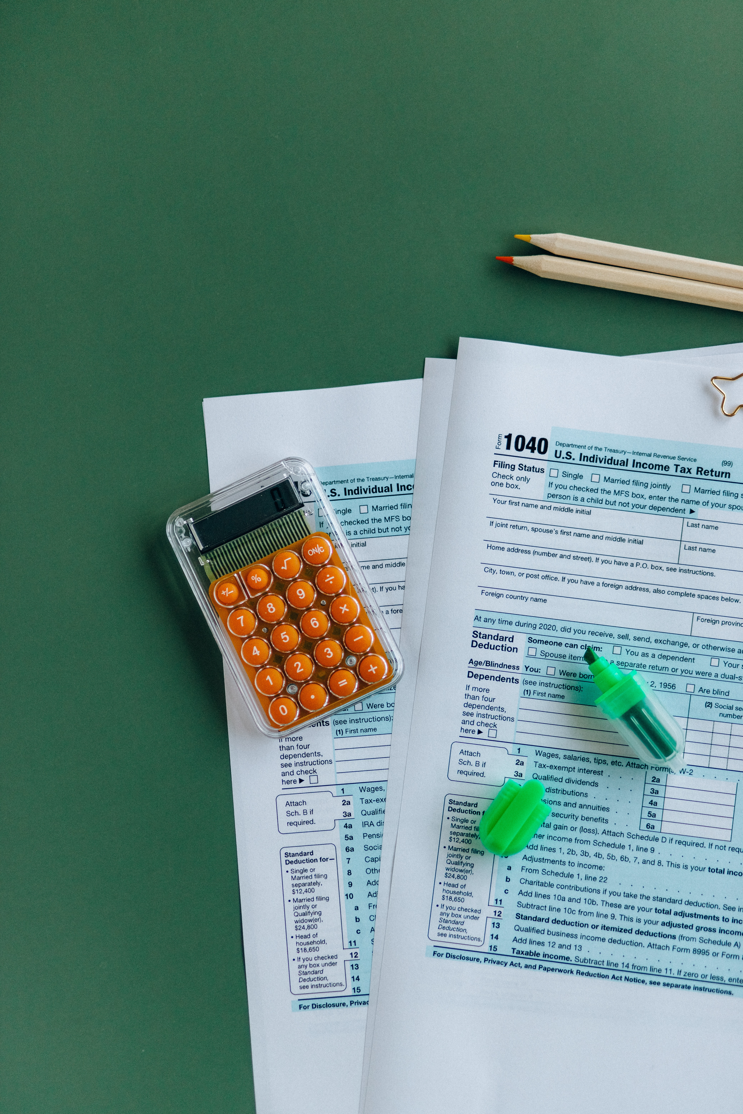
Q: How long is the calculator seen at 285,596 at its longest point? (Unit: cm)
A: ~8.8cm
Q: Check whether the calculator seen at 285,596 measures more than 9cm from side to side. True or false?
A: false
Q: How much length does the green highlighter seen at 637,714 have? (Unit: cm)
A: ~5.3cm
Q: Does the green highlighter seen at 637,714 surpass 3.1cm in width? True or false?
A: false
